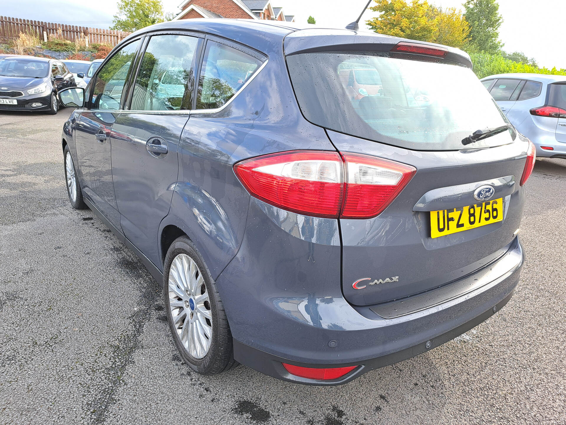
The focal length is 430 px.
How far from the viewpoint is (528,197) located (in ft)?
19.3

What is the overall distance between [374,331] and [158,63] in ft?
6.84

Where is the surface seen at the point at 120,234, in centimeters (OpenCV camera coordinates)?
(-122, 17, 318)

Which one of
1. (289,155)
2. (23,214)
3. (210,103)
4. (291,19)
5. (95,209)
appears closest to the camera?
(289,155)

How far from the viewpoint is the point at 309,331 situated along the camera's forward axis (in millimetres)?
1596

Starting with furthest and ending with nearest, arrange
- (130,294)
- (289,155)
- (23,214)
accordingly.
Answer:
1. (23,214)
2. (130,294)
3. (289,155)

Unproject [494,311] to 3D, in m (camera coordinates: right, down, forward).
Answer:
(1.04, 0.49, 2.09)

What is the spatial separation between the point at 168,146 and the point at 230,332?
100 cm

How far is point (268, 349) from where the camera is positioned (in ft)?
5.63

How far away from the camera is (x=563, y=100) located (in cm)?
723

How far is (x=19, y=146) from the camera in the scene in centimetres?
789

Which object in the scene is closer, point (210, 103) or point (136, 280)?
point (210, 103)

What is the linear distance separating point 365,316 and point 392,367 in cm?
89

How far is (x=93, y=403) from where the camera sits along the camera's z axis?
2.00 metres

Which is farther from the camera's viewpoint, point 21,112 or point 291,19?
point 291,19

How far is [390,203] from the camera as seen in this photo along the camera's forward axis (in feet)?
5.19

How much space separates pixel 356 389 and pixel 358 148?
1.30m

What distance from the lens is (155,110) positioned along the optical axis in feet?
8.26

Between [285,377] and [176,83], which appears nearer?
[285,377]

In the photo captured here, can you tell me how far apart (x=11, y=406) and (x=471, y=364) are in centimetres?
235

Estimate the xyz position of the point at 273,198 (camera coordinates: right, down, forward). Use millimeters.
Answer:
(-36, -51, 1594)

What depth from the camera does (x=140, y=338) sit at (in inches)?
98.9

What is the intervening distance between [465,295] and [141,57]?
2493 mm
